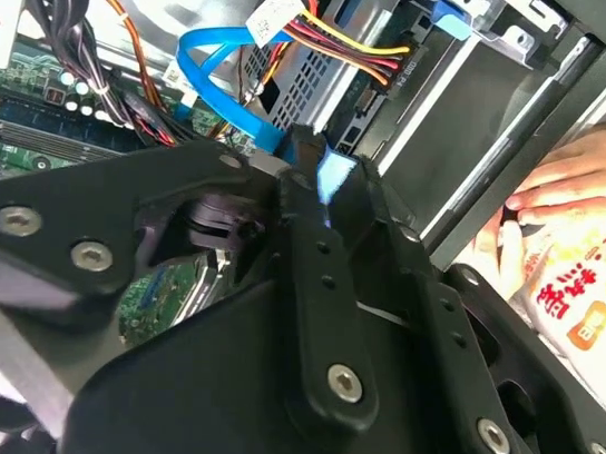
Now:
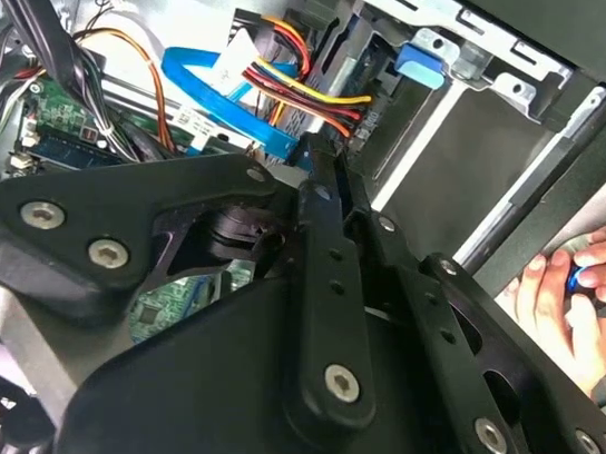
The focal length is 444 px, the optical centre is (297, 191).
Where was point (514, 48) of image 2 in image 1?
[531, 3]
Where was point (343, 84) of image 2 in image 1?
[378, 35]
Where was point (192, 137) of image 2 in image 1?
[181, 94]
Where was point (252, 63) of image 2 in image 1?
[296, 16]
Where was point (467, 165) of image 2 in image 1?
[448, 110]
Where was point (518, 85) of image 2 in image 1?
[521, 36]
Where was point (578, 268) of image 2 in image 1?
hidden
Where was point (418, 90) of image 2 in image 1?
[442, 41]
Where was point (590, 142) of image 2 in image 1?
[575, 84]
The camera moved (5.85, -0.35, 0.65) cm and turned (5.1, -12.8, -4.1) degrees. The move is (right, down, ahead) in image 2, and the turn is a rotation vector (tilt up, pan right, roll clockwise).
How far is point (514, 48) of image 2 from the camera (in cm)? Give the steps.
Match in image 1: (531, 3)
Lens distortion: small
Corrected for the turn = (531, 3) rotated by (-5.1, 12.8, 4.1) degrees = (680, 45)
Shift in x = 680 - 514 = 166 px
Pixels from centre = 680 - 297 = 383 px
Depth = (focal length · move right - pixels from centre · move ahead) / shift = (444 · 5.85 - 383 · 0.65) / 166 = (2597.4 - 248.95) / 166 = 2348.45 / 166 = 14.1 cm
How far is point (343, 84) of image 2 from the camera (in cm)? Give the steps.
Match in image 1: (378, 35)
Lens distortion: small
Corrected for the turn = (378, 35) rotated by (-5.1, 12.8, 4.1) degrees = (493, 79)
Shift in x = 493 - 343 = 150 px
Pixels from centre = 493 - 297 = 196 px
Depth = (focal length · move right - pixels from centre · move ahead) / shift = (444 · 5.85 - 196 · 0.65) / 150 = (2597.4 - 127.4) / 150 = 2470 / 150 = 16.5 cm
